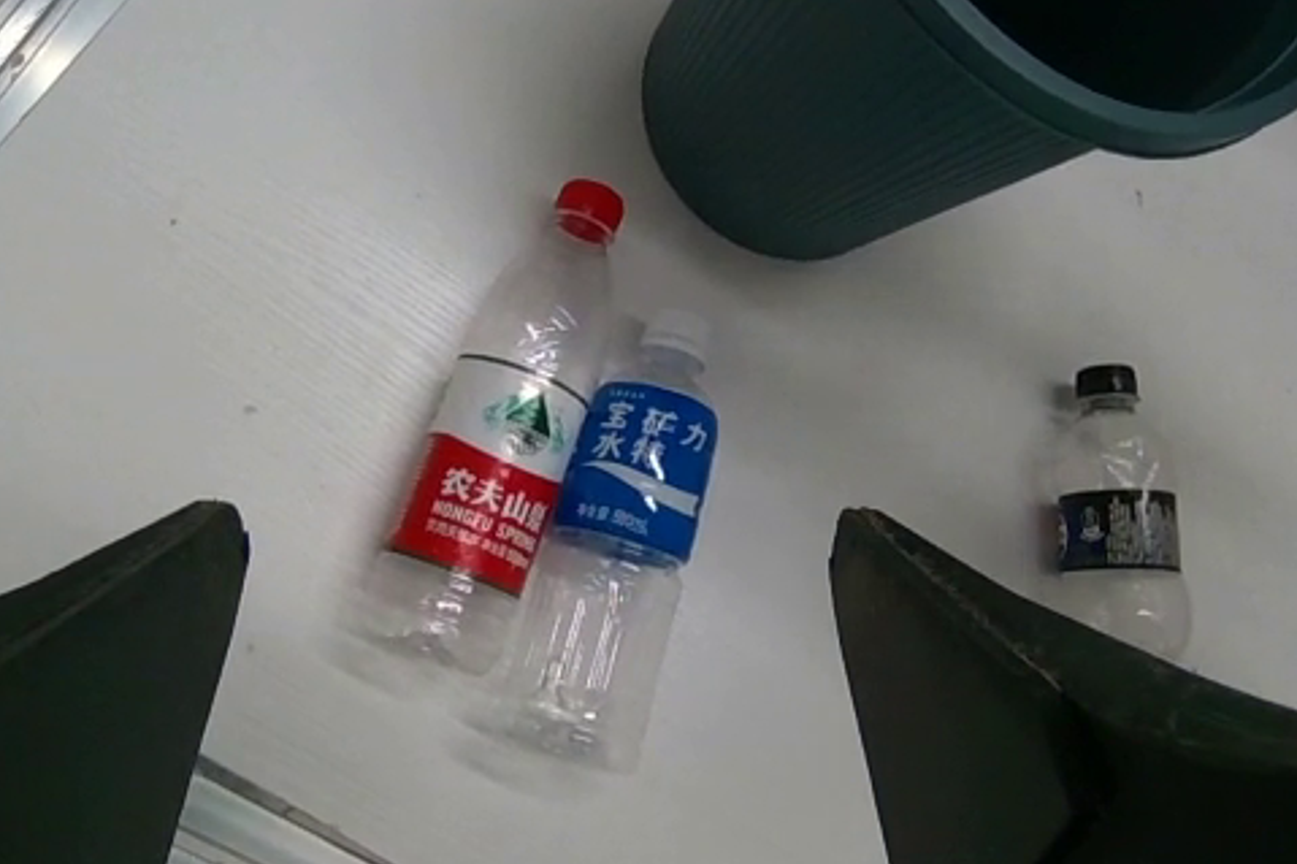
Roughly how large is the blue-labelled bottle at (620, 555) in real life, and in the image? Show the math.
True size ≈ 21.2 cm
Opposite edges: (555, 753), (699, 319)
Apparent size = √((699 − 555)² + (753 − 319)²) = 457 px
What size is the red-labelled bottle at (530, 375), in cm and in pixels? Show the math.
True size ≈ 22.5 cm
Opposite edges: (419, 654), (606, 187)
Apparent size = √((606 − 419)² + (654 − 187)²) = 503 px
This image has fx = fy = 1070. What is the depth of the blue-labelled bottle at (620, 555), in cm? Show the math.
Distance = focal length × true size ÷ apparent size = 1070 × 21.2 ÷ 457 = 49.6 cm
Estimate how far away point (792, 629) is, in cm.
53.0
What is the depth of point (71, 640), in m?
0.101
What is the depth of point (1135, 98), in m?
0.414
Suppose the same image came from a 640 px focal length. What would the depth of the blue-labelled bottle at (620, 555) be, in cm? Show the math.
Distance = focal length × true size ÷ apparent size = 640 × 21.2 ÷ 457 = 29.7 cm
